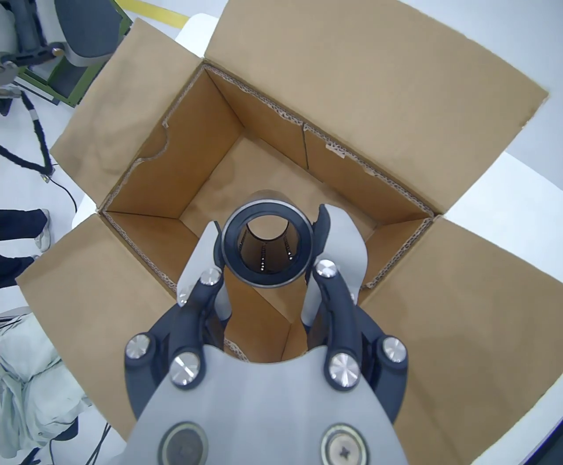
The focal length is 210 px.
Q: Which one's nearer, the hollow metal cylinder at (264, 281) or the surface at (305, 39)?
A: The hollow metal cylinder at (264, 281)
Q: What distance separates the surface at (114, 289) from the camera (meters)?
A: 0.226 meters
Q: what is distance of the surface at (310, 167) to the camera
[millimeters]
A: 329 millimeters
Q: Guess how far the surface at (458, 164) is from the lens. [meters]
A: 0.159 meters
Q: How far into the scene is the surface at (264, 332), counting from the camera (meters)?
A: 0.285 meters
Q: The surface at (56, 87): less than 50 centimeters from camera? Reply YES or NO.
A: NO
